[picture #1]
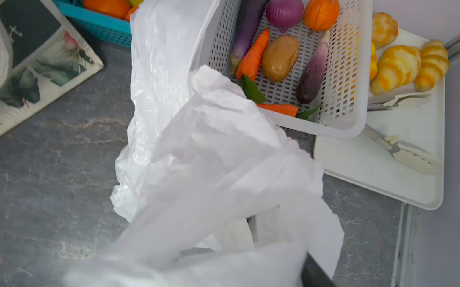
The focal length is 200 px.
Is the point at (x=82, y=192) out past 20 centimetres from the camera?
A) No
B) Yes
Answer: B) Yes
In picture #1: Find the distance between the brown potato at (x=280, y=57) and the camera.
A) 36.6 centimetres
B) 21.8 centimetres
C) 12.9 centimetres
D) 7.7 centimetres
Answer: A) 36.6 centimetres
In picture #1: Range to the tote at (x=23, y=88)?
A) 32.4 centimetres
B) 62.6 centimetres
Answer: A) 32.4 centimetres
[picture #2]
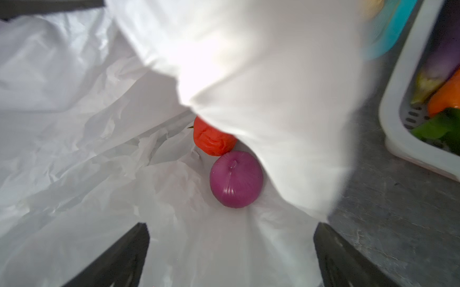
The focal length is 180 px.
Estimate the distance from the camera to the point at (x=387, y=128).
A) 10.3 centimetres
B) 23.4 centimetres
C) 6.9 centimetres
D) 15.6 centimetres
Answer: D) 15.6 centimetres
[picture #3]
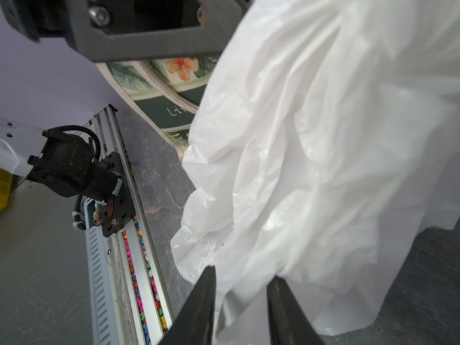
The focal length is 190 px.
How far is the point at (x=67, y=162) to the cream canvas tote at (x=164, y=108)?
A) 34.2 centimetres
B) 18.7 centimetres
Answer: B) 18.7 centimetres
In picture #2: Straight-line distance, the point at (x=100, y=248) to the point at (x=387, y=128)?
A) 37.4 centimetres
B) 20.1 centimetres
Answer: A) 37.4 centimetres
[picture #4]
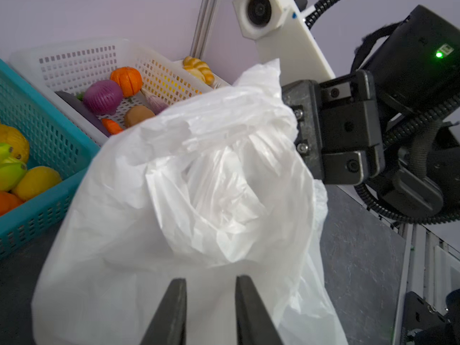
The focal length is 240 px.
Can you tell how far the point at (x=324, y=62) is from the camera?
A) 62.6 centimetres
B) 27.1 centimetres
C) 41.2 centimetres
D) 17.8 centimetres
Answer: D) 17.8 centimetres
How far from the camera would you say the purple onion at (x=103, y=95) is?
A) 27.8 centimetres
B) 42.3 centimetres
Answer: B) 42.3 centimetres
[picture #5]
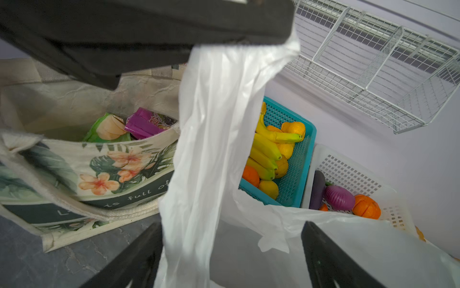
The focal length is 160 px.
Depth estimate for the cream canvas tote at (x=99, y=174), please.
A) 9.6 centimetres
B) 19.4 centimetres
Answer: B) 19.4 centimetres
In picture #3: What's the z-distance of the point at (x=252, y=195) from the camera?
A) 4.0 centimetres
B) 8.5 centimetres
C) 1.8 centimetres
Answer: B) 8.5 centimetres
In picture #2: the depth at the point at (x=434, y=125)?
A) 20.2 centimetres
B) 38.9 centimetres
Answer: A) 20.2 centimetres
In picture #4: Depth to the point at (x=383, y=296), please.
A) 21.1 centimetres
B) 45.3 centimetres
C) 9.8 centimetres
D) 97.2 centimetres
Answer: B) 45.3 centimetres
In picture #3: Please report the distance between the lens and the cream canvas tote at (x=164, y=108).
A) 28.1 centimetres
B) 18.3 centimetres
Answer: A) 28.1 centimetres
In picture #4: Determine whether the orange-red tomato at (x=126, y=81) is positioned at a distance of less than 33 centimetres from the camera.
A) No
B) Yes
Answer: A) No
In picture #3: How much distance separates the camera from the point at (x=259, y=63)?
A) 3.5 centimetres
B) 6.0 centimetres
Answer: B) 6.0 centimetres
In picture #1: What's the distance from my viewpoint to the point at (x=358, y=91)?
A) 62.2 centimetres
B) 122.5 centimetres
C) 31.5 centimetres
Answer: C) 31.5 centimetres
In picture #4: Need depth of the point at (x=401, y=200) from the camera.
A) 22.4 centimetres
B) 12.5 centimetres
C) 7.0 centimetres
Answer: A) 22.4 centimetres
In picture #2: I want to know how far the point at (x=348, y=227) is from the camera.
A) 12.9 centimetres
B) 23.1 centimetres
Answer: B) 23.1 centimetres
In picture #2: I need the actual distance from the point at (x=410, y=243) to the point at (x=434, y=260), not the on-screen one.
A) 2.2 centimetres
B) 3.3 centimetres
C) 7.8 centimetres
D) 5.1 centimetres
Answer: A) 2.2 centimetres
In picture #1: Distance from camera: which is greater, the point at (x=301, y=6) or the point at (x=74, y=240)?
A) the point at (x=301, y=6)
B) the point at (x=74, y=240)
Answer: A) the point at (x=301, y=6)
